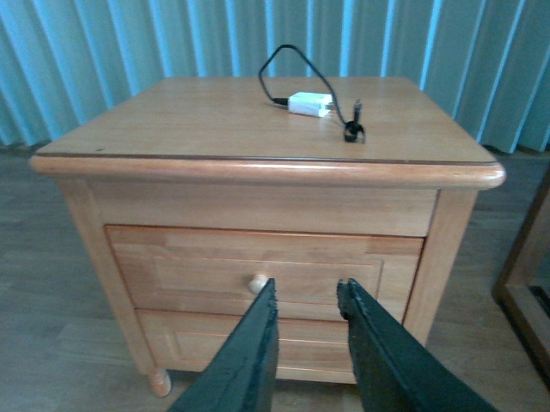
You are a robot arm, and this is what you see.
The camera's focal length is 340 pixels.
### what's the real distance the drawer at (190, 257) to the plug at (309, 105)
Roughly 24.7 centimeters

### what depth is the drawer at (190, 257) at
Roughly 42.5 centimeters

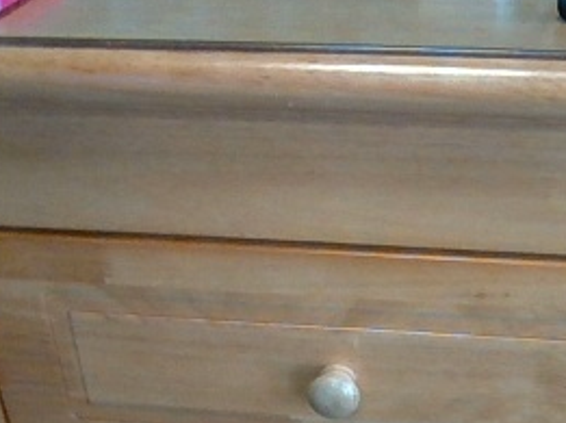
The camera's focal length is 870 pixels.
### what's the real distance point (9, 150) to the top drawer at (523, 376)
Roughly 26.3 centimeters

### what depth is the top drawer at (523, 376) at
Roughly 40.7 centimeters

